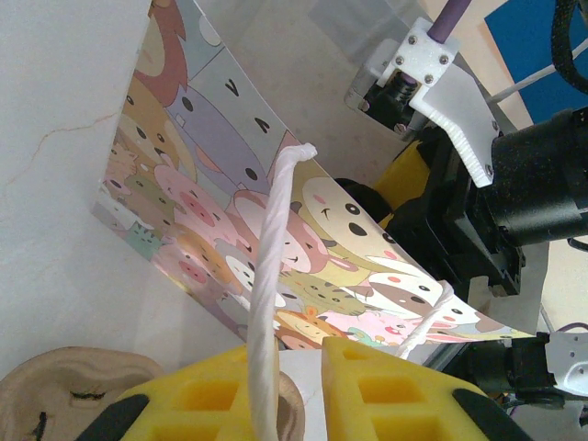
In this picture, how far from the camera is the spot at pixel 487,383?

I'd estimate 50.6 centimetres.

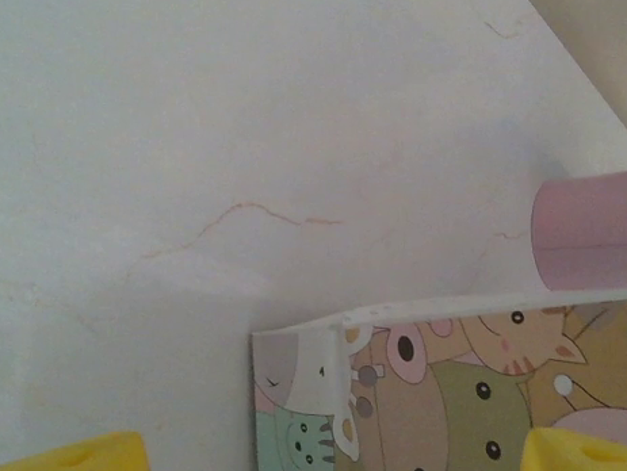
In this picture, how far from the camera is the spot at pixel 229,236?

I'd estimate 24.9 centimetres.

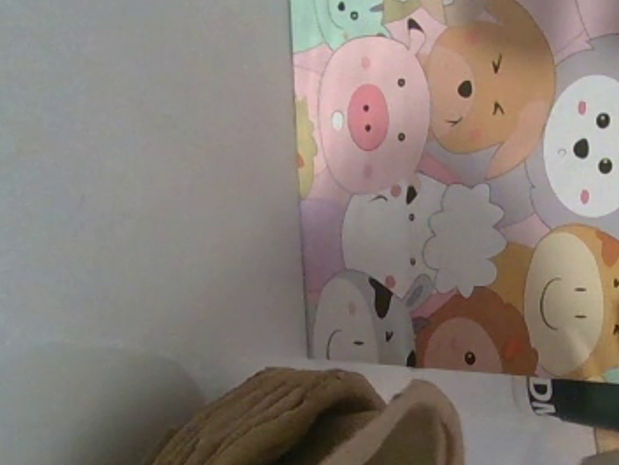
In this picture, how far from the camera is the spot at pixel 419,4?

I'd estimate 28.5 centimetres.

